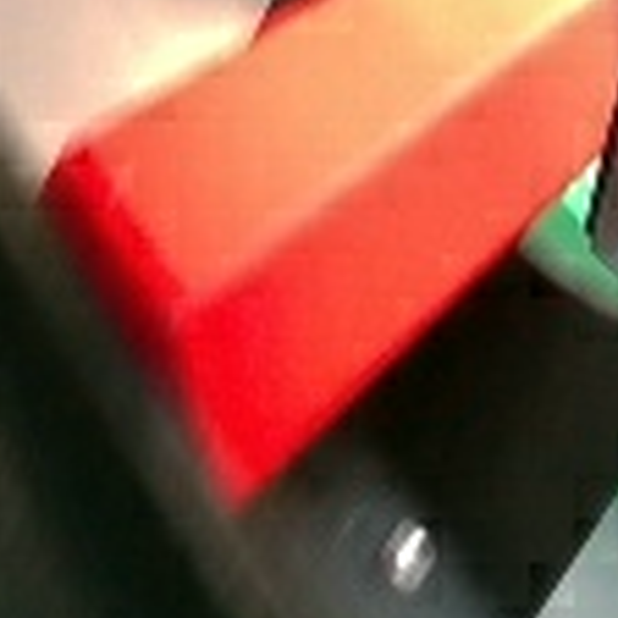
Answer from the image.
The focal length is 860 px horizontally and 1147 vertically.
Prompt: For my depth test, please say which of pixel [19, 173] and pixel [372, 615] is the farther object.
Response: pixel [372, 615]

Prompt: How far away from the viewer does pixel [157, 433] sit?
Response: 0.107 metres

Prompt: How far does pixel [107, 515] sit from pixel [372, 615]?
Response: 0.053 metres

Prompt: I'd like to know the distance between pixel [157, 433] and pixel [444, 124].
Response: 0.058 metres

Prompt: How far is pixel [80, 333] from me, looking through this camera?
Response: 0.114 metres

Prompt: Give an estimate of the distance between pixel [201, 339] and pixel [80, 333].
Response: 0.016 metres

